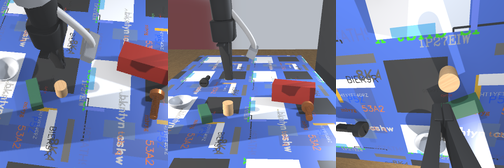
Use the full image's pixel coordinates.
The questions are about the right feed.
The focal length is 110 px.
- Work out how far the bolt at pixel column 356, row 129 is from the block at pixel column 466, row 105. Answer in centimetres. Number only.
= 26
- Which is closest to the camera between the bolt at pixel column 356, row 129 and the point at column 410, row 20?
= point at column 410, row 20
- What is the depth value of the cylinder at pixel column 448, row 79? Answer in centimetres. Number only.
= 16
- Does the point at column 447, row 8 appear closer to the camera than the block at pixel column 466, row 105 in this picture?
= yes
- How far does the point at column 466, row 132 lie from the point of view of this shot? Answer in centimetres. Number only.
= 25
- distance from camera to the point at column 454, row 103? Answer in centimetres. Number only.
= 20
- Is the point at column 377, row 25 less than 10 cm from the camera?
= no
